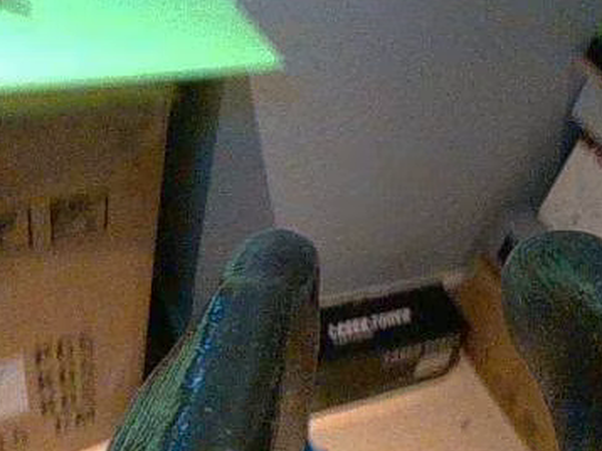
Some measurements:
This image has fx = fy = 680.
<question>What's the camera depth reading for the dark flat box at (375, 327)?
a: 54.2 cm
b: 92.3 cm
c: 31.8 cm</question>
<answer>b</answer>
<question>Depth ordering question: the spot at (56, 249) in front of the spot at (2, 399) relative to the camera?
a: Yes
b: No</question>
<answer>a</answer>
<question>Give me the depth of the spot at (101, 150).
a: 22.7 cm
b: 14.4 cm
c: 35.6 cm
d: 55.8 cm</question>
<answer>d</answer>
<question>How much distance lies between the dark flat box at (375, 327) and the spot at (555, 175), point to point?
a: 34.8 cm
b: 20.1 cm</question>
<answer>a</answer>
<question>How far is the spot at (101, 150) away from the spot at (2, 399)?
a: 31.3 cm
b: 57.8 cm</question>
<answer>a</answer>
